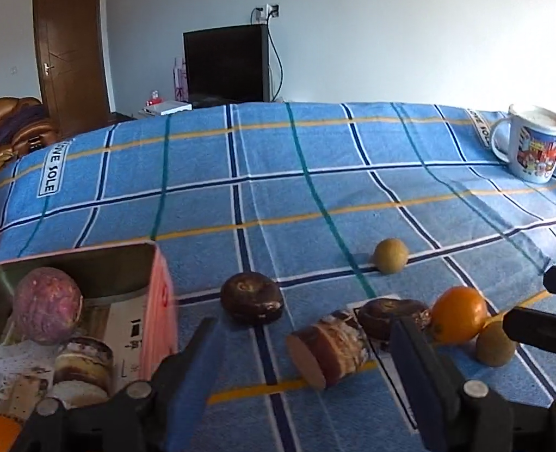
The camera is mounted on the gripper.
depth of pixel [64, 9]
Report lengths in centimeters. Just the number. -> 275.8
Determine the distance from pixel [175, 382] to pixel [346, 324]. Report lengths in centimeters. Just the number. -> 10.0
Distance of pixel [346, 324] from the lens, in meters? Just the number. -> 0.157
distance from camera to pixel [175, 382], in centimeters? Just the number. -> 7.8
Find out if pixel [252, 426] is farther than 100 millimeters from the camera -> Yes.
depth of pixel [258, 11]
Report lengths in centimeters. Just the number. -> 151.4
